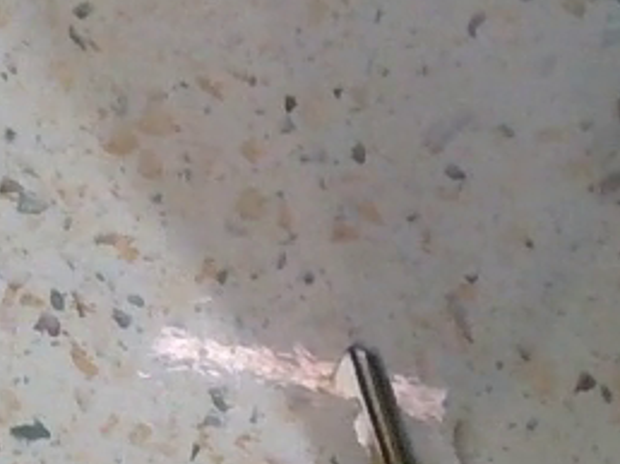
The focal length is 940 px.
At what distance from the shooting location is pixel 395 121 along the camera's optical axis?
9.0 centimetres

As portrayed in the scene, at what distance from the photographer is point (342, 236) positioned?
0.094 meters

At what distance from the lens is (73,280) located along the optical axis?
11.0 cm

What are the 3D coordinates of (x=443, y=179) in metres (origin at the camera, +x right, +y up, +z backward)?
(0.013, 0.005, -0.088)

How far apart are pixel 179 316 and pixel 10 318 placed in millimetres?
23

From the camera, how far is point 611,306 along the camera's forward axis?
8.3 centimetres

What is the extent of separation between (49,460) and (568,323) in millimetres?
66

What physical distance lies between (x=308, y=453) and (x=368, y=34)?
4.4 cm

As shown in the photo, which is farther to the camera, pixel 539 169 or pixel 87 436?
pixel 87 436

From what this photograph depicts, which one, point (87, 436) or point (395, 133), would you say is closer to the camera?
point (395, 133)

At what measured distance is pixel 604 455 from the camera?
0.086 m

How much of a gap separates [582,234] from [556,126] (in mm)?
10

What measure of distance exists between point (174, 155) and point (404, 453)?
0.128ft

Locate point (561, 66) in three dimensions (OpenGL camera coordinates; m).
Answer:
(0.022, 0.015, -0.082)

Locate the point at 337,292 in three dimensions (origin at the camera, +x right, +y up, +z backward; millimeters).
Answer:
(3, -6, -95)

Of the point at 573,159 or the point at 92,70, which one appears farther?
the point at 92,70

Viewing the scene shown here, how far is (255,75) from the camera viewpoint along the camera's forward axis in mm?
95

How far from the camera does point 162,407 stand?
10.8 cm

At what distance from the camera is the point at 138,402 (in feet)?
0.357

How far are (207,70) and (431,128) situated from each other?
0.024 metres

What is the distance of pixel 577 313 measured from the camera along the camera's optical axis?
85 mm
